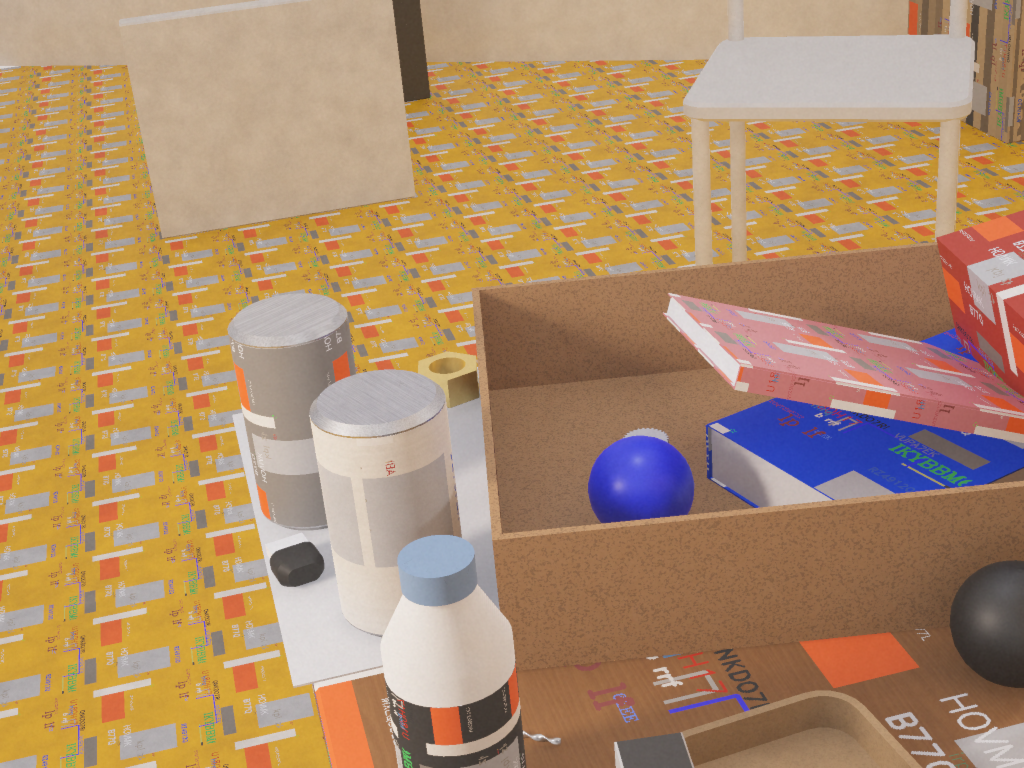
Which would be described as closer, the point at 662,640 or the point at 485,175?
the point at 662,640

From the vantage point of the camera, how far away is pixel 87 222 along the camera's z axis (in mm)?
3449

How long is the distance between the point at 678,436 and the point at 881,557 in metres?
0.221

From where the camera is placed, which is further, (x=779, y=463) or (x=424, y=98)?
(x=424, y=98)

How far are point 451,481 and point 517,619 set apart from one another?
0.250 ft

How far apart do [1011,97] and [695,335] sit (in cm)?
281.6

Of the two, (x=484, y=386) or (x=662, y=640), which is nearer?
(x=662, y=640)

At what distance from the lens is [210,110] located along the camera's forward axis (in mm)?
3207

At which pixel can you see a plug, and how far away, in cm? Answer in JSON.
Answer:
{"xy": [295, 560], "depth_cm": 78.1}

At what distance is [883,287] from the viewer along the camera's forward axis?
0.951 metres

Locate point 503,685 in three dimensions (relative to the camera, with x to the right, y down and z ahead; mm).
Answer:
(-3, 118, 576)

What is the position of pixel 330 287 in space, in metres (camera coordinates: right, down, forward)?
(-0.366, -0.195, 2.962)

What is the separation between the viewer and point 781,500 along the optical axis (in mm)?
791

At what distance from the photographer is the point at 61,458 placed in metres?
2.400

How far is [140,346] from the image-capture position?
2779 millimetres

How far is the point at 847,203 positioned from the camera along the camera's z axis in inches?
123.67

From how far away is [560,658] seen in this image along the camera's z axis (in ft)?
2.309

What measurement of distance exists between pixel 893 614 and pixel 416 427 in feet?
0.804

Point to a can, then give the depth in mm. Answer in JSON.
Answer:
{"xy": [281, 395], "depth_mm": 793}
